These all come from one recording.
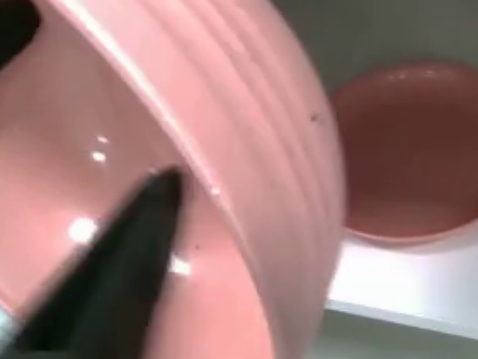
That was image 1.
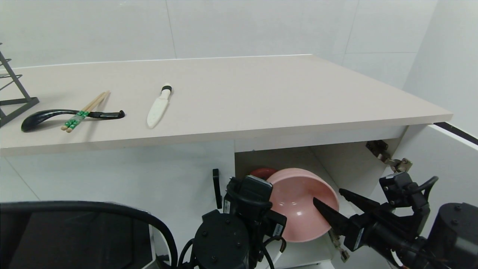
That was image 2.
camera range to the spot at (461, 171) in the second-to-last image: 0.325 metres
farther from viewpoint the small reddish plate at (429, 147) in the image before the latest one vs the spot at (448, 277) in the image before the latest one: the small reddish plate at (429, 147) in the image before the latest one
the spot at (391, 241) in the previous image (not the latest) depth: 0.316 metres
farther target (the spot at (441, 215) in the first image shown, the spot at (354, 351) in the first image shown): the spot at (354, 351) in the first image shown
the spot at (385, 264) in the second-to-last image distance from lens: 0.317 metres
